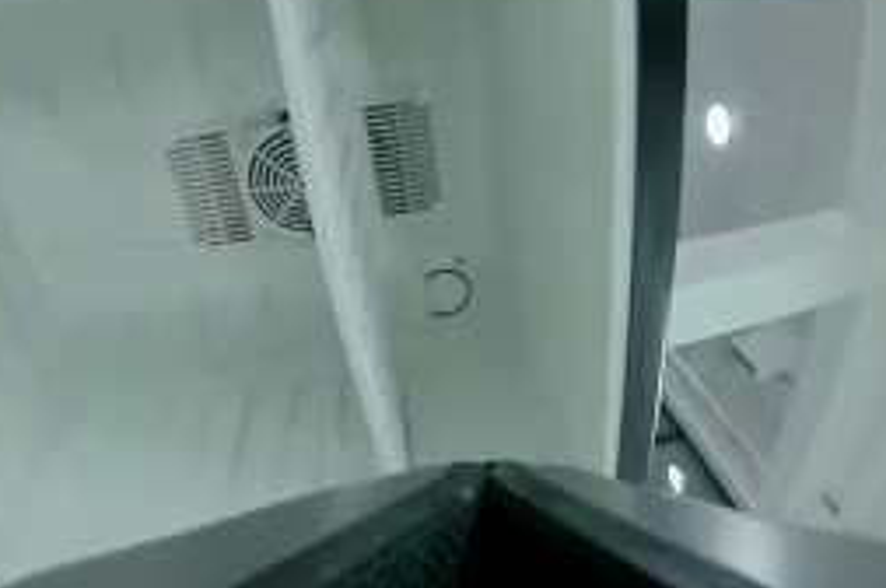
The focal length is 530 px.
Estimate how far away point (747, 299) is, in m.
1.456
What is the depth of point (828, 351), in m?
1.798
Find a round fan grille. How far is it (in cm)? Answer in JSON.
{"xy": [274, 173], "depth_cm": 36.3}
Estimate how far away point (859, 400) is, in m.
1.824
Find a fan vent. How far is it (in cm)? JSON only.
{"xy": [204, 169], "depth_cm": 35.4}
